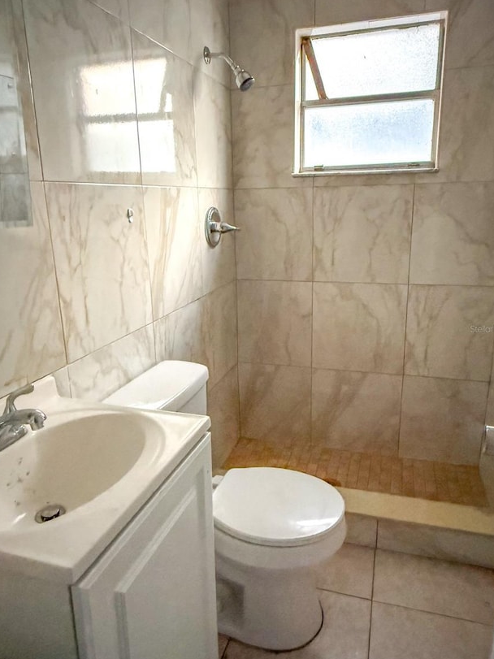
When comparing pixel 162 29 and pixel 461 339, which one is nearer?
pixel 162 29

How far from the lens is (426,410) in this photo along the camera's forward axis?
93.7 inches

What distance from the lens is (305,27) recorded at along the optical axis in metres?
2.13

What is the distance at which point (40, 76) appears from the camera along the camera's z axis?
1097mm

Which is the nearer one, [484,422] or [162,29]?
[162,29]

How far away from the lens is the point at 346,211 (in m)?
2.26

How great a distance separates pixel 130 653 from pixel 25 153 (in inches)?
40.3

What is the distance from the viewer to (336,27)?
2.13 metres

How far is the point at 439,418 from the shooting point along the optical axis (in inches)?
93.3

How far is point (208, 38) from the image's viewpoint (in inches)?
78.9

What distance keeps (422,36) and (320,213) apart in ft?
2.88

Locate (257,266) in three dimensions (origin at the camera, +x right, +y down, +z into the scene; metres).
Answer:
(0.05, -0.32, 2.46)

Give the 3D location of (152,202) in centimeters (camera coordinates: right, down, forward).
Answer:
(-32, -43, 161)

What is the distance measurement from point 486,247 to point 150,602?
195cm

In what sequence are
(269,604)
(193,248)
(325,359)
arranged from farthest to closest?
(325,359) → (193,248) → (269,604)

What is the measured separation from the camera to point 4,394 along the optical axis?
41.4 inches

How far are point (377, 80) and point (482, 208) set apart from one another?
2.51 ft

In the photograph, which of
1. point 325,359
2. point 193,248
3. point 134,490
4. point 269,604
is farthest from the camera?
point 325,359

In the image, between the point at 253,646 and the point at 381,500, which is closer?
the point at 253,646

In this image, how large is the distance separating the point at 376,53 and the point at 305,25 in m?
0.35

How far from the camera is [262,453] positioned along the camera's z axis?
8.29 ft

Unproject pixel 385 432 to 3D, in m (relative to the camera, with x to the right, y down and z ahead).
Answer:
(0.71, 0.53, 2.47)

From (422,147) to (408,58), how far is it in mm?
396
